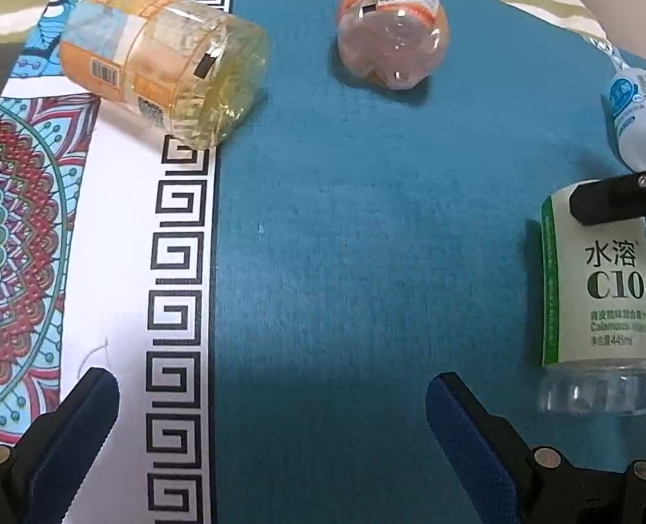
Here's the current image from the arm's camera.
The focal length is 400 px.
Q: Quick one: depth of the surface at (72,18)?
A: 118 mm
Q: Looking at this photo, is the surface at (429,107) farther from the camera than the surface at (175,197)?
A: yes
Q: how far away is the surface at (401,453) from the camera in this shot
A: 152 mm
Q: whether the surface at (580,174) is farther from the viewer than the surface at (201,435)
A: yes
Q: Checking: how far is the surface at (3,330) from the surface at (72,18)?
A: 138 mm
